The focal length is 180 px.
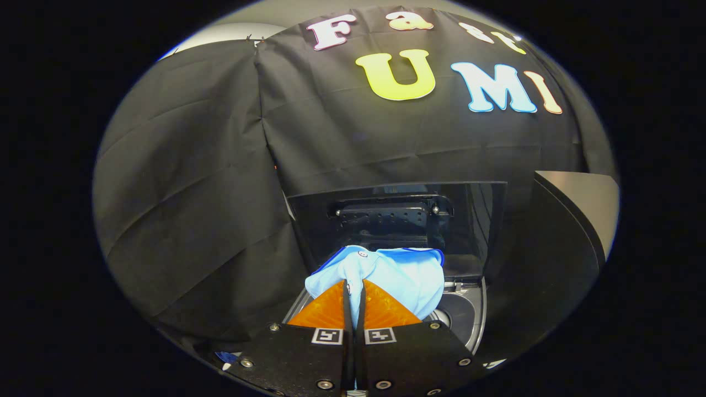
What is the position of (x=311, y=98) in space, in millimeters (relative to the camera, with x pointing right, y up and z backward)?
(-199, 519, -618)

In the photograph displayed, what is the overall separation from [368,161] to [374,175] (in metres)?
0.073

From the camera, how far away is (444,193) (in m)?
0.232

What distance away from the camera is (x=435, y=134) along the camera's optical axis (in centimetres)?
63.7

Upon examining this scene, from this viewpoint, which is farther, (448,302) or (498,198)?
(448,302)

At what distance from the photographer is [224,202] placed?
54.5 cm

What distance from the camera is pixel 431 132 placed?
63.9cm

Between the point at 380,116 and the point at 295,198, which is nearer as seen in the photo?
the point at 295,198

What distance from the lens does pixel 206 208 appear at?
0.485m

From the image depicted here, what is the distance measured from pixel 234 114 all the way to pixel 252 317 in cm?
104.0

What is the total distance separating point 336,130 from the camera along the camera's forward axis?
0.685m

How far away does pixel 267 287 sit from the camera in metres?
0.659

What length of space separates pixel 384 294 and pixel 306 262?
2.608ft

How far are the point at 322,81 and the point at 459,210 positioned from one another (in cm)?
77.4

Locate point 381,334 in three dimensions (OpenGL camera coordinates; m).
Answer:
(0.010, -0.067, -0.061)

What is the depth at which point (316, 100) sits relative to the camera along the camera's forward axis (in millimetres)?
623

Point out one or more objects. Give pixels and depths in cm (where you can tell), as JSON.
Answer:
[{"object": "washing machine", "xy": [466, 317], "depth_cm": 20.0}, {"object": "light blue garment", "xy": [392, 275]}]
